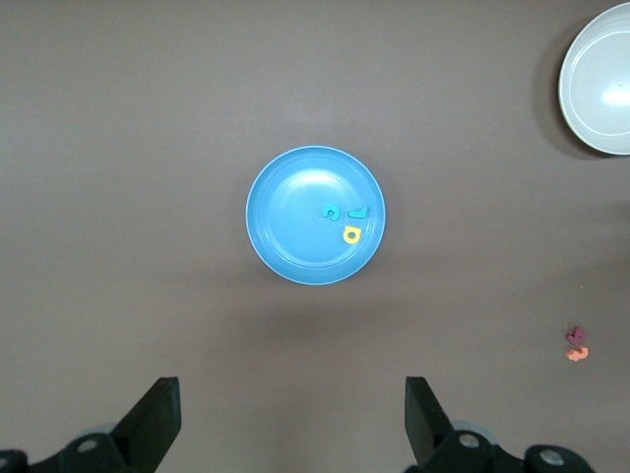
1. Is the gap between the camera and the spot at (214, 36) smaller than 300 millimetres? Answer yes or no.
no
2. Would the spot at (283, 309) be more than 1000 millimetres from the camera in this shot? Answer yes or no.
no
3. How far is the spot at (268, 95) from me, looking through this camera?
The spot at (268, 95) lies at roughly 537 millimetres from the camera.
